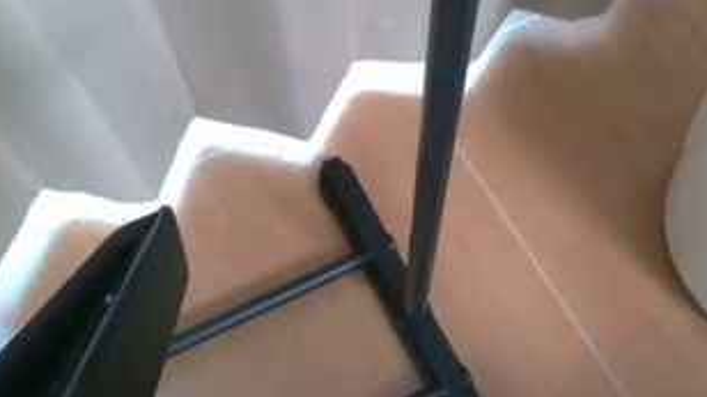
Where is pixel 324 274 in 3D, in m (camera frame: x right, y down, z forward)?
(-0.028, 0.080, 0.780)

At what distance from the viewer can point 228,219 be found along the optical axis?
83.6cm

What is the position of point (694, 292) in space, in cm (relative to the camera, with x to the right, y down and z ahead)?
(35.7, 9.8, 75.2)

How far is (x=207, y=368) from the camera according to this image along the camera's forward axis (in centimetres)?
75.5

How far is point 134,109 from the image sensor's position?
722 millimetres

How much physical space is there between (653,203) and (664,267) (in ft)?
0.26

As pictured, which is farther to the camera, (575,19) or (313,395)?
(575,19)

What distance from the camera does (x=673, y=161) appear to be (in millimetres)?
857

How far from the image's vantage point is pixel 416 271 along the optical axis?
632 mm

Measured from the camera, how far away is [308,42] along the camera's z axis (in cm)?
73.2

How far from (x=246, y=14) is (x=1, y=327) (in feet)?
1.34

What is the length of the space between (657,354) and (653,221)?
0.513 ft

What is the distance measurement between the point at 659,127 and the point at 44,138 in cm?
67.0

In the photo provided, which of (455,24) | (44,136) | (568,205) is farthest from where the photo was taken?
(568,205)

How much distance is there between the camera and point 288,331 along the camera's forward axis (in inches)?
30.33

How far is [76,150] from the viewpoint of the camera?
713 mm

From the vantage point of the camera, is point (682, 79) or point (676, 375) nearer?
point (676, 375)

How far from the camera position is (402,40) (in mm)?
844

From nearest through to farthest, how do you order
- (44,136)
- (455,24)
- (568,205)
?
(455,24)
(44,136)
(568,205)

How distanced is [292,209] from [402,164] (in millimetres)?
136

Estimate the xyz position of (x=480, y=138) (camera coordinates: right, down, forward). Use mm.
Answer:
(151, -69, 880)

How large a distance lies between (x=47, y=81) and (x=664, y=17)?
0.74m
